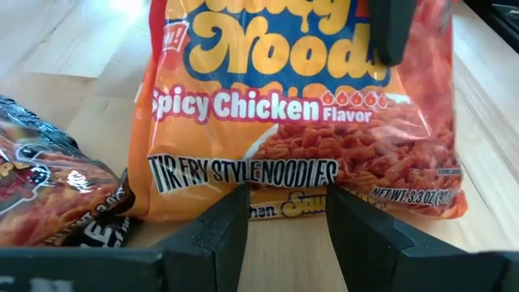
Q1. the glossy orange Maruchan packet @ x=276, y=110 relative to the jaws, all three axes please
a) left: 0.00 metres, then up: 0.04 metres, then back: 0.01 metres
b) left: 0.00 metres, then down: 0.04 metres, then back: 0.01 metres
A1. a

